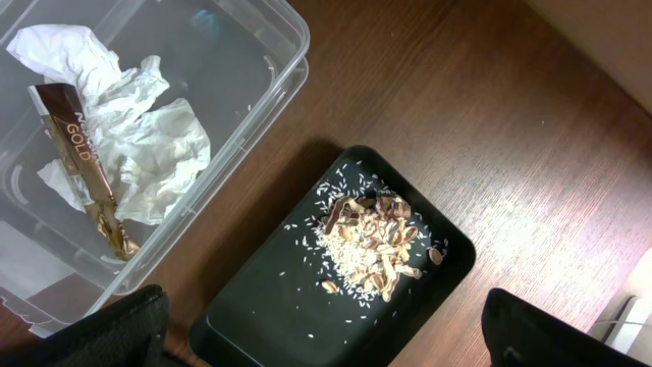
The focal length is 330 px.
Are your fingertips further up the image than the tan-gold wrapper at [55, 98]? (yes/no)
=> No.
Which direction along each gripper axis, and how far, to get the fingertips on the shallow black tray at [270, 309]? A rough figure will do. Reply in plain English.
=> The fingertips will meet the shallow black tray at [270, 309] after a gripper-frame move of 2 in to the left, 8 in down and 8 in forward.
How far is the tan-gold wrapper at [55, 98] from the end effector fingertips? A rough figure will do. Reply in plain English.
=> Around 12 in, I'd say.
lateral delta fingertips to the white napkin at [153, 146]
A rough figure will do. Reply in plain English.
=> Looks like 7 in to the left.
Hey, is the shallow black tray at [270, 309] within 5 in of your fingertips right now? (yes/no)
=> no
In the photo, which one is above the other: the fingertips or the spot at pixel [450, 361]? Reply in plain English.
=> The fingertips appear above the spot at pixel [450, 361] in the photo.
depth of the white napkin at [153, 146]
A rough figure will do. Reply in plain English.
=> The white napkin at [153, 146] sits about 13 in away.
